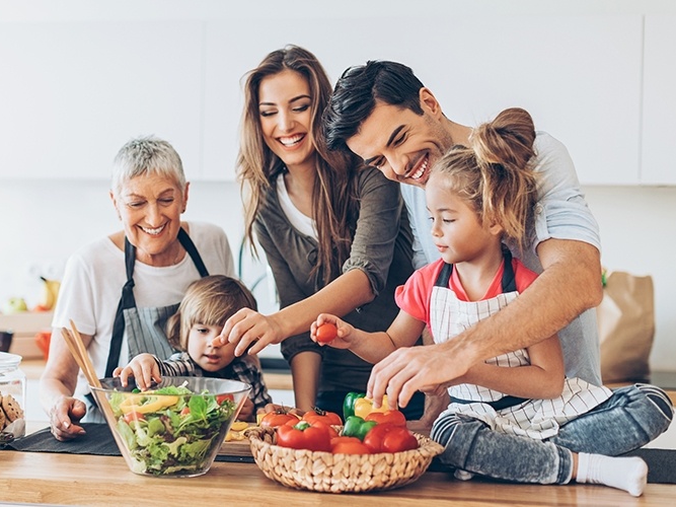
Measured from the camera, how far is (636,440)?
55.4 inches

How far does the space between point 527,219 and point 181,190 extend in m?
0.82

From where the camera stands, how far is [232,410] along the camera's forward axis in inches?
55.6

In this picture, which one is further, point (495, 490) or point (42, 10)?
point (42, 10)

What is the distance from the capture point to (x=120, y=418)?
138 centimetres

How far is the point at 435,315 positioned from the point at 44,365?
197 centimetres

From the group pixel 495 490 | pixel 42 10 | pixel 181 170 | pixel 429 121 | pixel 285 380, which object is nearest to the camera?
pixel 495 490

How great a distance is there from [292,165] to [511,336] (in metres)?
0.86

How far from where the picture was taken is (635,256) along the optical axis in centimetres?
346

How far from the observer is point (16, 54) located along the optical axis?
130 inches

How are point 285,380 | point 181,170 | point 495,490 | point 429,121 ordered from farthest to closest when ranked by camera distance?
point 285,380 > point 181,170 > point 429,121 > point 495,490

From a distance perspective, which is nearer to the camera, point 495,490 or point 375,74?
point 495,490

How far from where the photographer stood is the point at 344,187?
207cm

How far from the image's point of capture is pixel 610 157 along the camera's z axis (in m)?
3.07

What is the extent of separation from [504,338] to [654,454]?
46 cm

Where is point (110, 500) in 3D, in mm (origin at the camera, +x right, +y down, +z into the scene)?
(-326, 354, 1343)

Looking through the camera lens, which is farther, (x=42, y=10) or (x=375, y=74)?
(x=42, y=10)

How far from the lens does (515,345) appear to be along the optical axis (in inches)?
54.5

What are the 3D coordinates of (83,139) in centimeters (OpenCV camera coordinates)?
(-90, -40, 330)

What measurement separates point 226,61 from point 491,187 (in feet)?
6.18

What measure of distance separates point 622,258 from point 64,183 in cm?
220

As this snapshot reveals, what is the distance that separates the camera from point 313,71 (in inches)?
79.4

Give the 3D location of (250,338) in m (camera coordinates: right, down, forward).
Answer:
(-0.15, 0.14, 1.58)
